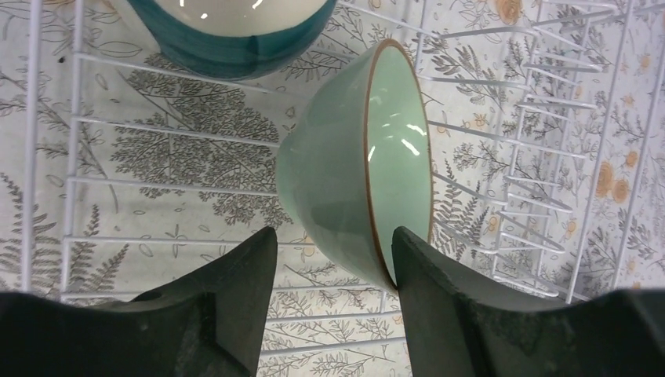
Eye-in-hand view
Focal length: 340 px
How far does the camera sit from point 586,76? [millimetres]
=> 339 millimetres.
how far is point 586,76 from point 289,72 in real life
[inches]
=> 12.2 inches.
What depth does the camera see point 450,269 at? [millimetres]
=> 94 millimetres.
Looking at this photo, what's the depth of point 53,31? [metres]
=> 0.174 metres.
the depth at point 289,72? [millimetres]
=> 224 millimetres.
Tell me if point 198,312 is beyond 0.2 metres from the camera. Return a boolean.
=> False
